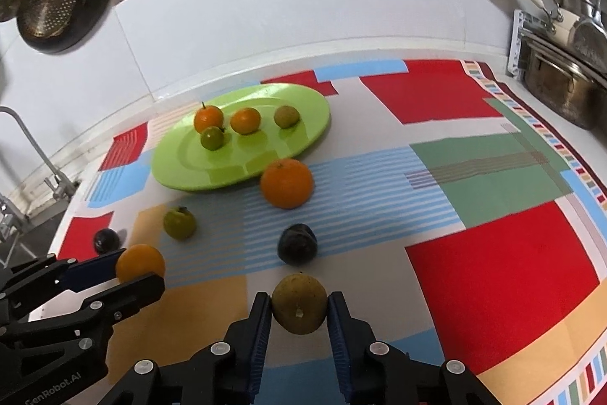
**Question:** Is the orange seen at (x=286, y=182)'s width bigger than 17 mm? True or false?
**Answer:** true

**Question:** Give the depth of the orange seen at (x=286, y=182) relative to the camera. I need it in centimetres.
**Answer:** approximately 18.6 cm

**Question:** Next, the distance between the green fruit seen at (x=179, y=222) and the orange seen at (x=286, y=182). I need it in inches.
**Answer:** approximately 3.6 in

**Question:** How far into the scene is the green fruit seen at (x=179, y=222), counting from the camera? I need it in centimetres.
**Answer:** approximately 19.3 cm

